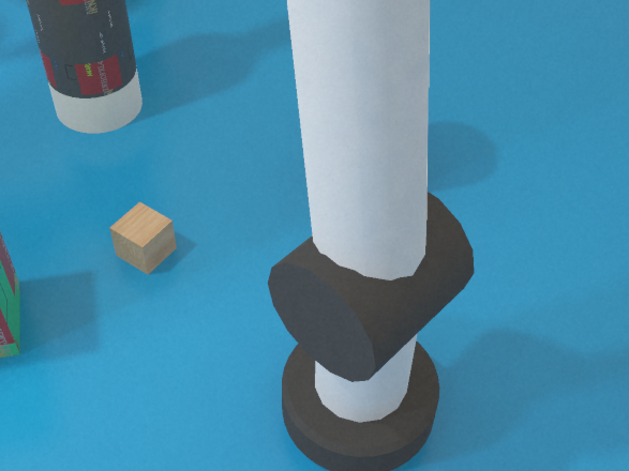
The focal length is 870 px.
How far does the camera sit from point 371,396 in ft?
1.749

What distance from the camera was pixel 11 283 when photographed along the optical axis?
634mm

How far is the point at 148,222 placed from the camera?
0.665 m

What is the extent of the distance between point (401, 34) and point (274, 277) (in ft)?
0.569

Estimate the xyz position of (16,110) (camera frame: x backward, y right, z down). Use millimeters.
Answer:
(-793, -266, -112)

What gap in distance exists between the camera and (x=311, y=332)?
485 mm

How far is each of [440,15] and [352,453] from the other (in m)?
0.522

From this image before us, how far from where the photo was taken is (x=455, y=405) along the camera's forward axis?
60.4 centimetres

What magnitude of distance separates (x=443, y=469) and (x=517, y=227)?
0.227 m

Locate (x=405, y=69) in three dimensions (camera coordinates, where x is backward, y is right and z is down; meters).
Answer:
(-0.366, 0.038, -0.070)

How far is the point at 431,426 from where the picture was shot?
1.887 feet

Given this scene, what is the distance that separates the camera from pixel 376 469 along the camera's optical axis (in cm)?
56.0

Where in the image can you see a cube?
(144, 238)

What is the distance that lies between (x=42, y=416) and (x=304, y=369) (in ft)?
0.584

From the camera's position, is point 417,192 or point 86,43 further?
point 86,43

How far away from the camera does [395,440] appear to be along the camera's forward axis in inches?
21.56
